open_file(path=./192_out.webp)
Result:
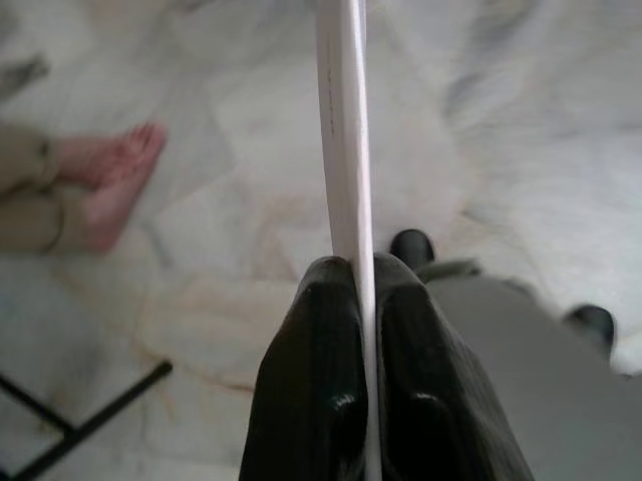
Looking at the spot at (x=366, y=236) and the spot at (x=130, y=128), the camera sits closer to the spot at (x=366, y=236).
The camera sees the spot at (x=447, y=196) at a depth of 24 inches.
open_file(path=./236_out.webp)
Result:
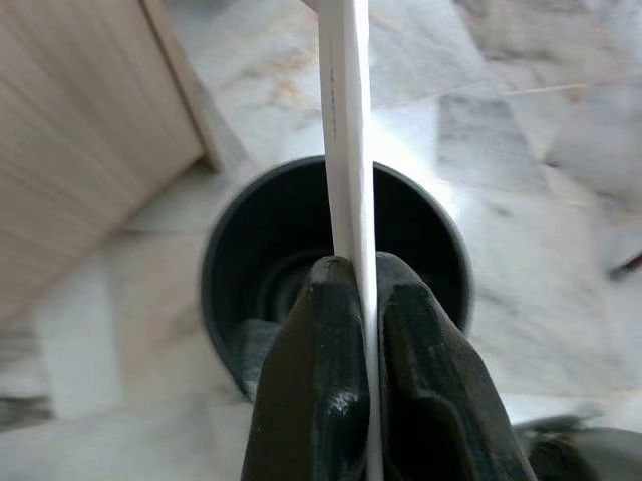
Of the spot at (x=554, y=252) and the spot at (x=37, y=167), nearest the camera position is the spot at (x=37, y=167).
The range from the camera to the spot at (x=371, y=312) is 3 inches.
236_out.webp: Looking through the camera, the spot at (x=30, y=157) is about 17 inches away.
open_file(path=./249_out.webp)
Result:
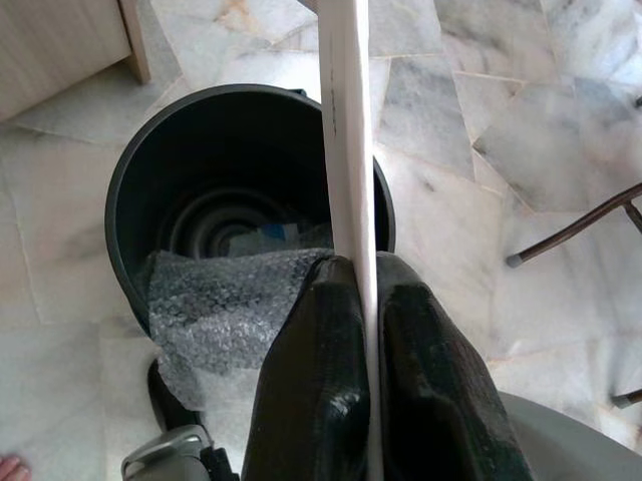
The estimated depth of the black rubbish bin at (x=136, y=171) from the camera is 16 inches.
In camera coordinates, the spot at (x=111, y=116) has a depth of 25 inches.
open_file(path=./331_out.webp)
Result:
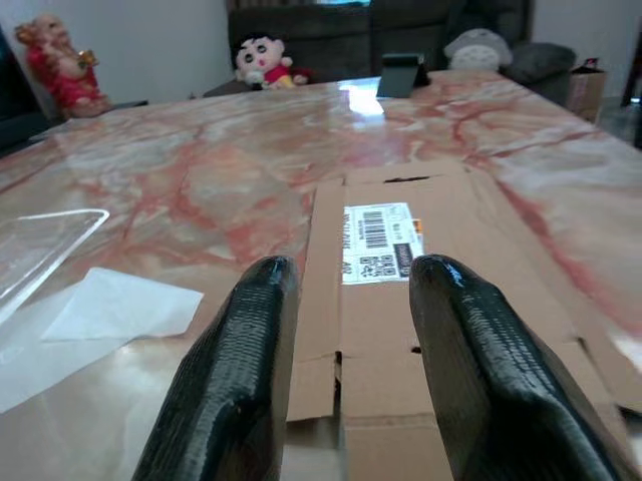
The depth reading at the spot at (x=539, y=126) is 18 inches.
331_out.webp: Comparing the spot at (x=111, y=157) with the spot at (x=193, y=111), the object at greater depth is the spot at (x=193, y=111).
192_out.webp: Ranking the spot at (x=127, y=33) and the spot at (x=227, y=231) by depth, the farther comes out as the spot at (x=127, y=33).
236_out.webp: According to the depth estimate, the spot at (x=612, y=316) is 30 inches from the camera.
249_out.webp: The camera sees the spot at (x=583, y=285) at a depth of 36 inches.
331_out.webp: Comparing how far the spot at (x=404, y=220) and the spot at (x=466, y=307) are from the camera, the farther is the spot at (x=404, y=220).
